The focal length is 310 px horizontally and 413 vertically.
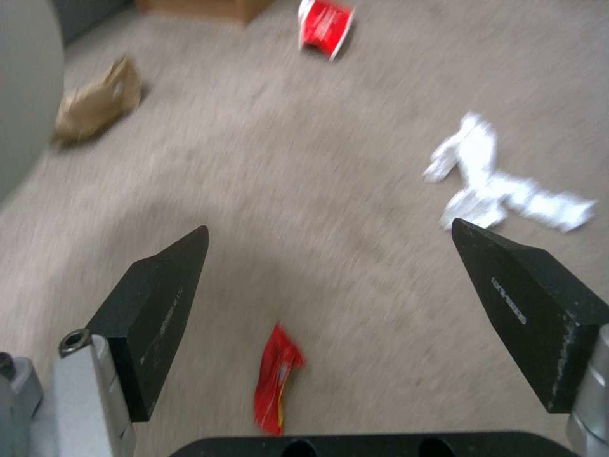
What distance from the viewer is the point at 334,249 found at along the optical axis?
1.286 feet

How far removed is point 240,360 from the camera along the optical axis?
33.0cm

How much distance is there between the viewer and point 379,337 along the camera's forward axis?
32.6cm

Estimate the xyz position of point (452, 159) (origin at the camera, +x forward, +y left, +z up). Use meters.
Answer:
(0.440, -0.210, 0.074)

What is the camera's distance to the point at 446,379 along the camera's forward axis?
0.978 feet

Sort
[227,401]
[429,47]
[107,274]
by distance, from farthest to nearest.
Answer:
[429,47]
[107,274]
[227,401]

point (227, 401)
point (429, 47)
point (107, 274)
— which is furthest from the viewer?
point (429, 47)

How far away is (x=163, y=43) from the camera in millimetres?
733

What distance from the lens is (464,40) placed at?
58.4 centimetres

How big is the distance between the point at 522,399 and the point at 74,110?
27.47 inches

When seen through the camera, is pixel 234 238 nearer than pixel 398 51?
Yes

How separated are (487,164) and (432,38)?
11.43 inches

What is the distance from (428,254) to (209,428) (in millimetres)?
282

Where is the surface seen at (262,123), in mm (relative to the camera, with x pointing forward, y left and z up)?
(539, 75, 138)

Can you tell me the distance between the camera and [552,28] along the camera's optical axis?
56.5 centimetres

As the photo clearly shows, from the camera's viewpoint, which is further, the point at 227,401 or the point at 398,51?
the point at 398,51

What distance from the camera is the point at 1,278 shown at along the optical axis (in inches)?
16.74

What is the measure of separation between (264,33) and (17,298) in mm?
578

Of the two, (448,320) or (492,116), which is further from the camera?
(492,116)

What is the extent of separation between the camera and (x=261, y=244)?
409 millimetres

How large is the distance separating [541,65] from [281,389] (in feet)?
1.876

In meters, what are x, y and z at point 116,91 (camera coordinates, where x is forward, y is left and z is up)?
(0.576, 0.357, 0.194)

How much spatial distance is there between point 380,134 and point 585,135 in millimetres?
279
